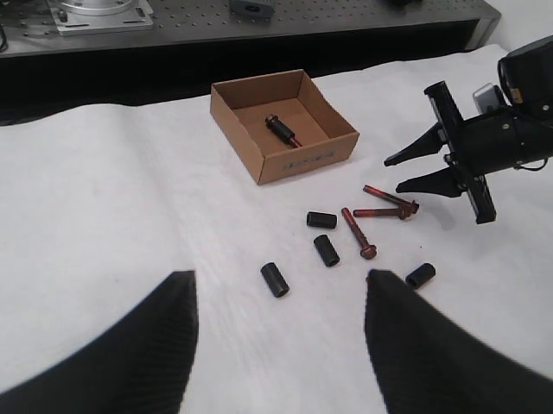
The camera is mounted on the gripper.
Query: Checking: how far is the surface at (130, 332) from my camera right now (centimetres)? Return JSON.
Result: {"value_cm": 8.4}
Query: If I'm looking through this camera, how far away is the surface at (220, 111) (centimetres)? Return JSON.
Result: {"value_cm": 56.0}
Query: More than 100cm between the camera and the surface at (199, 193)? Return JSON.
Result: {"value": false}
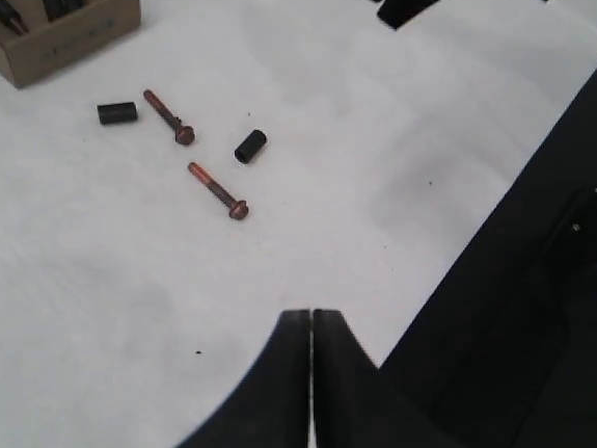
Query: Checking: how far is the surface at (46, 49) from my camera right now (centimetres)? Return JSON.
Result: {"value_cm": 46.8}
Query: If I'm looking through this camera, how far away is the surface at (437, 154) (centimetres)? Return JSON.
Result: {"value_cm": 55.2}
Query: More than 80cm between the camera and the surface at (169, 272)? Return JSON.
Result: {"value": false}
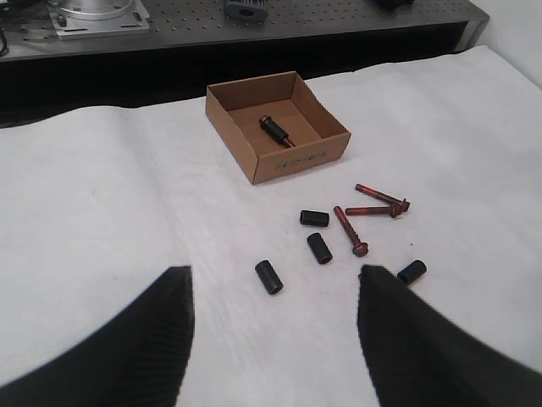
Query: Checking: how far is the surface at (428, 93) from my camera right now (centimetres)? Return JSON.
Result: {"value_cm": 74.3}
Query: If I'm looking through this camera, how far away is the surface at (152, 148) (centimetres)? Return JSON.
Result: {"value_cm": 53.2}
Query: More than 30cm between the camera and the surface at (141, 87)? Return JSON.
Result: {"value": true}
